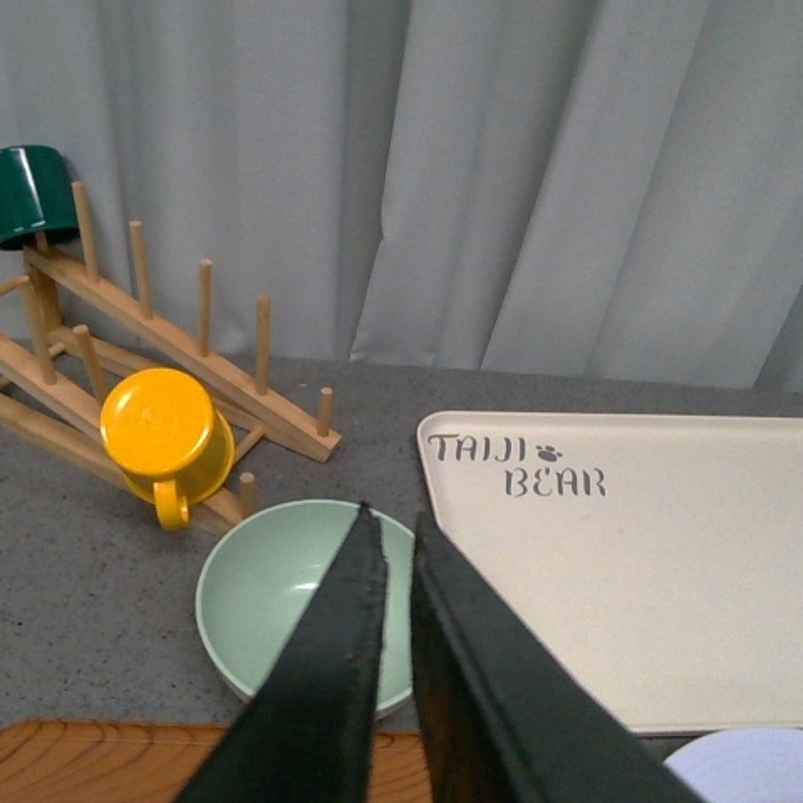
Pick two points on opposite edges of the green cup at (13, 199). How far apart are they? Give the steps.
Physical span ~ 7.9 cm
Endpoints: (5, 147), (21, 248)
Span in the image = sqrt((21 - 5)**2 + (248 - 147)**2) = 102 px
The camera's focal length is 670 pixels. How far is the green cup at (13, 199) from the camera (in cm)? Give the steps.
Depth = focal length * physical span / span in the image = 670 * 7.9 / 102 = 51.9 cm
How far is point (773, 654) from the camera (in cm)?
40.8
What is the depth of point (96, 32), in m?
0.493
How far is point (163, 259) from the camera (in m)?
0.591
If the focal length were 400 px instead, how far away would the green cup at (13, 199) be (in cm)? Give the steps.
Depth = focal length * physical span / span in the image = 400 * 7.9 / 102 = 31.0 cm
